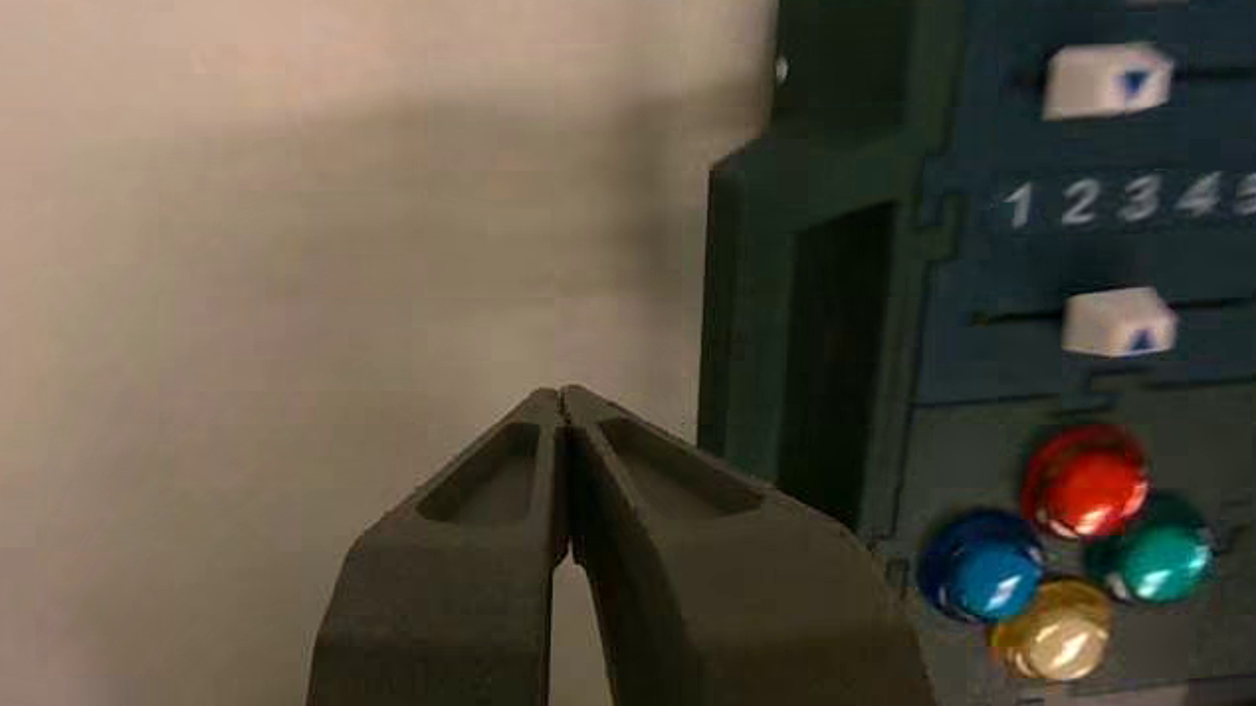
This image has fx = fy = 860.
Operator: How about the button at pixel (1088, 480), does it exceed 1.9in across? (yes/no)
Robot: no
